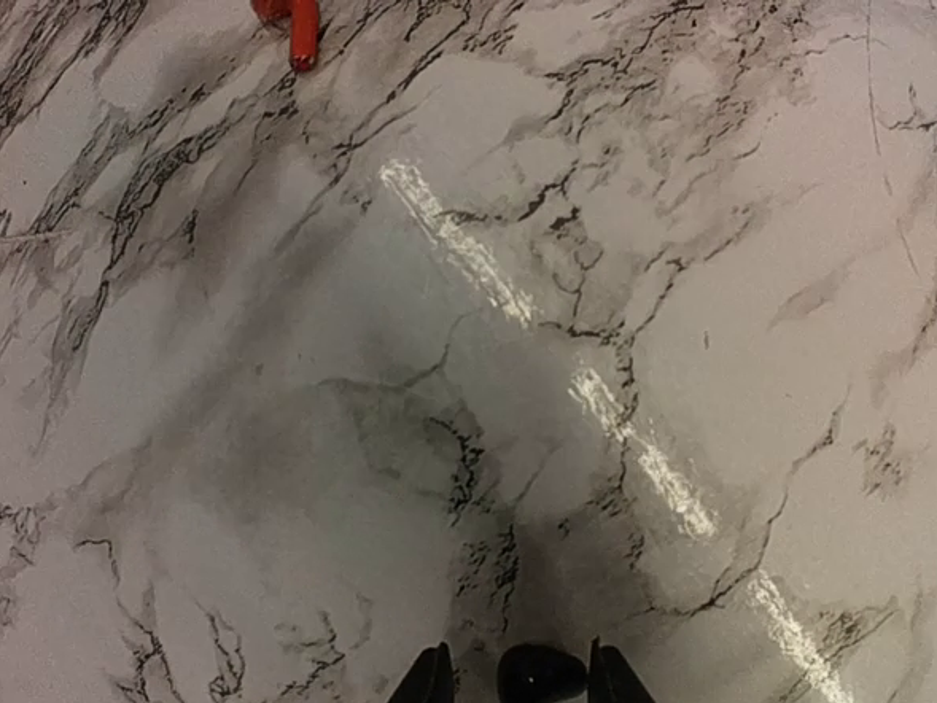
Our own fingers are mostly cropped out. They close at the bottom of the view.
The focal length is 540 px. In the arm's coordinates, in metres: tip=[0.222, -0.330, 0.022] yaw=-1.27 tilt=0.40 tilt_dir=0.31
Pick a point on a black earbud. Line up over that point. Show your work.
Black earbud: at (540, 676)
Spot straight below the gripper: (521, 640)
Gap right in the picture ~ 0.005 m
Gap up in the picture ~ -0.009 m
Picture right, in the arm's axes = (cos(yaw), sin(yaw)) = (cos(-1.27), sin(-1.27)) = (0.296, -0.955)
Picture up, in the arm's axes = (-sin(yaw), cos(yaw)) = (0.955, 0.296)
Move = gap right * picture right + gap up * picture up = 0.005 * (0.296, -0.955) + (-0.009) * (0.955, 0.296) = (-0.007, -0.007) m
Goal = tip + move = (0.222, -0.330) + (-0.007, -0.007) = (0.215, -0.337) m
Distance to move = sqrt((-0.007)**2 + (-0.007)**2) = 0.010 m
Lined up before the move (within 0.02 m)? 0.010 < 0.02, so yes
